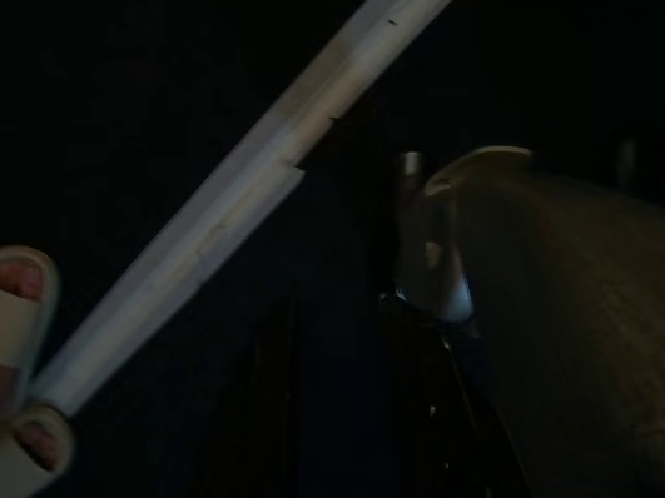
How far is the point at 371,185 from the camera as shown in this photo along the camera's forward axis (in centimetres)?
60.5

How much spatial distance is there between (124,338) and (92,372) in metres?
0.062

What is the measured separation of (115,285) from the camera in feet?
1.978

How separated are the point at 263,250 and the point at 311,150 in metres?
0.132

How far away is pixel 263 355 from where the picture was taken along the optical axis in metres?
0.082

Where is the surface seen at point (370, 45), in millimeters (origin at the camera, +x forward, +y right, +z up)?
(568, 41, 225)

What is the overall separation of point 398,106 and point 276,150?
14.9 cm

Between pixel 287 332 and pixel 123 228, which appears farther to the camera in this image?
pixel 123 228

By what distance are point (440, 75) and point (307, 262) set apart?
0.261 m

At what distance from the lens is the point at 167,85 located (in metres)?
0.560

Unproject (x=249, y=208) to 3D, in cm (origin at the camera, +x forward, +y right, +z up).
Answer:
(60.9, -9.9, 4.9)

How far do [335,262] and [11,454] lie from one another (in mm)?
452

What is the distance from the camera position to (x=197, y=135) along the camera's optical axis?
1.897 feet

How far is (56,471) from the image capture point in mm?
621

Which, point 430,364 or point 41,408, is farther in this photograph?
point 41,408

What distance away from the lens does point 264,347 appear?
0.274 feet

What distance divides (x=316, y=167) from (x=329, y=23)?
156 millimetres

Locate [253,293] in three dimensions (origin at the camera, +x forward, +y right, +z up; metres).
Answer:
(0.616, -0.096, -0.054)

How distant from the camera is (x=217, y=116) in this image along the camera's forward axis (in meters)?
0.575

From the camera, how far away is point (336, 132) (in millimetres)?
592
